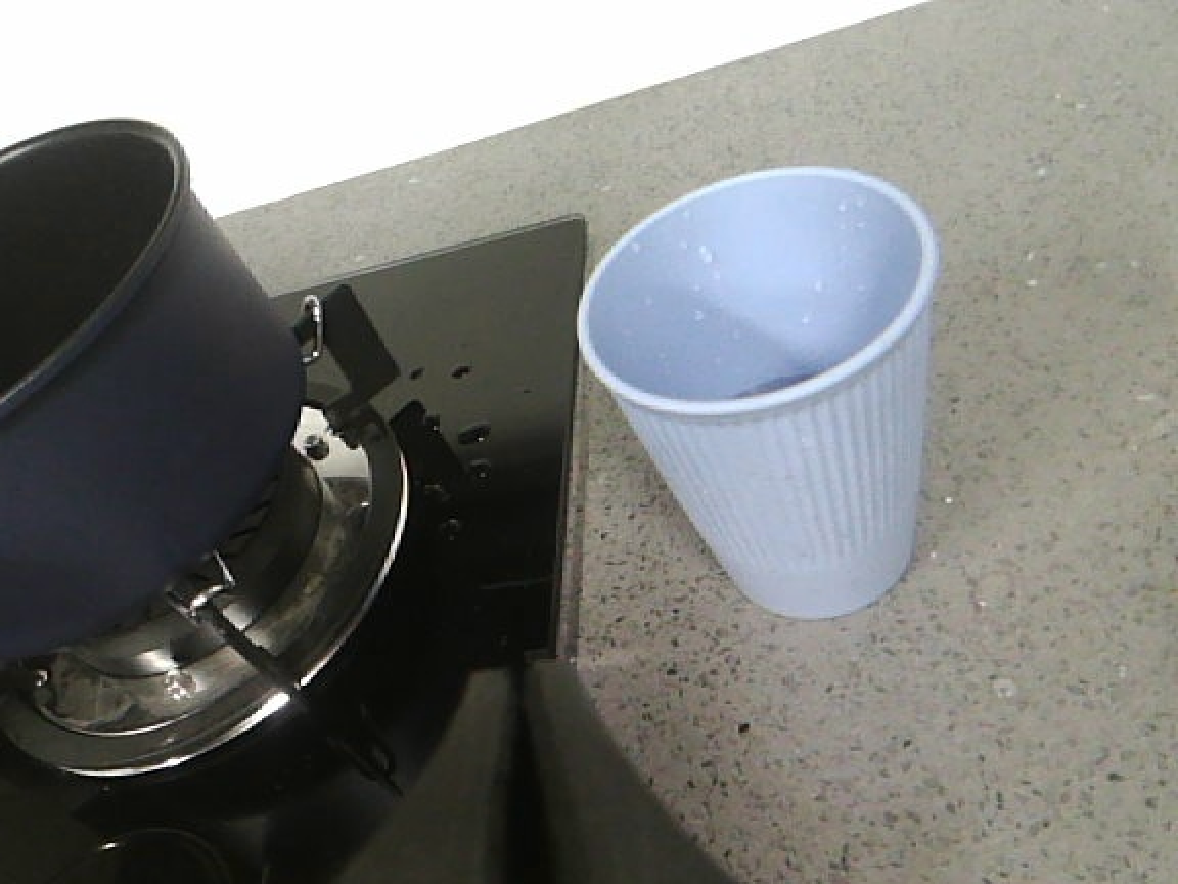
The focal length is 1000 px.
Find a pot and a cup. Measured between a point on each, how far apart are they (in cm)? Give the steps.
Pot: at (88, 379), depth ≈ 25.4 cm
Cup: at (753, 326), depth ≈ 29.0 cm
Difference across the image ≈ 17.7 cm
Depth difference = 29.0 - 25.4 = 3.6 cm
Straight-line distance = √(difference across the image² + depth difference²) = √(17.7² + 3.6²) = 18.1 cm
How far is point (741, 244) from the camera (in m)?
0.273
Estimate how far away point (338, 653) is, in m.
0.335
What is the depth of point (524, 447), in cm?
37.5
